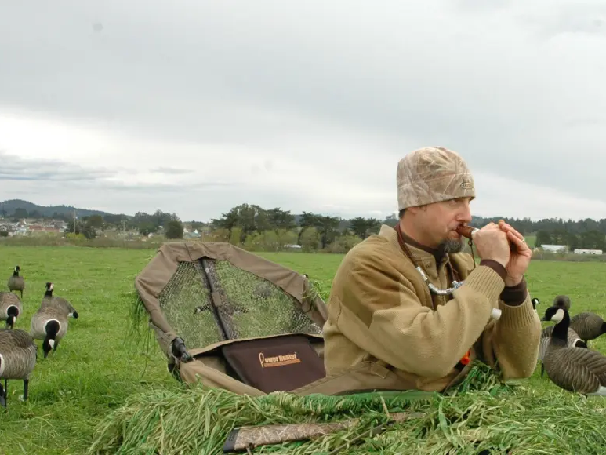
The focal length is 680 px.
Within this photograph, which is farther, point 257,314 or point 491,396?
point 257,314

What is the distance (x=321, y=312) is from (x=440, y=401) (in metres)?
4.10

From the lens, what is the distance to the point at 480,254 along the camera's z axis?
347cm

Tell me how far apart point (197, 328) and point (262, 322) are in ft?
2.34

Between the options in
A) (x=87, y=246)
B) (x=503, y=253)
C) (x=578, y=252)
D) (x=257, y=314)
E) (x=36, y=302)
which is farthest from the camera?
(x=578, y=252)

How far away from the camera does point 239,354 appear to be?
21.6 feet

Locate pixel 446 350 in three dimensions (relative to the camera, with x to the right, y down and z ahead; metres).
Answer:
(0.70, 0.60, 3.24)

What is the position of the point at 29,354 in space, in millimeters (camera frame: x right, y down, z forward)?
(-3276, 1535, 8507)

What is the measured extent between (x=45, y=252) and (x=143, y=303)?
133 feet

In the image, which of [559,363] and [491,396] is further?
[559,363]

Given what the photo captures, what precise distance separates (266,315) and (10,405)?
299cm

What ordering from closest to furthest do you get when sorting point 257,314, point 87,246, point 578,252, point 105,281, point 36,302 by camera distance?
point 257,314 → point 36,302 → point 105,281 → point 87,246 → point 578,252

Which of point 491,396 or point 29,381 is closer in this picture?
point 491,396

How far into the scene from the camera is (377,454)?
3289mm

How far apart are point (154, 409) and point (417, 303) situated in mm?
1936

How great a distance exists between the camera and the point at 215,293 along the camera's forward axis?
754 cm

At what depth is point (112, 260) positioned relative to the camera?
3652cm

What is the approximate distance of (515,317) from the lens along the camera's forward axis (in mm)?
3759

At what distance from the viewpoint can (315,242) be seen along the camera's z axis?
148ft

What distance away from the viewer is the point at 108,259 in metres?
37.1

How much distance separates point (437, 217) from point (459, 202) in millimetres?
141

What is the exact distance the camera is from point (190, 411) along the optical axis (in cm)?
416

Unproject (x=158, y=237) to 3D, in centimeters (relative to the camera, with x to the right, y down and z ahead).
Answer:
(-1184, 81, 5742)
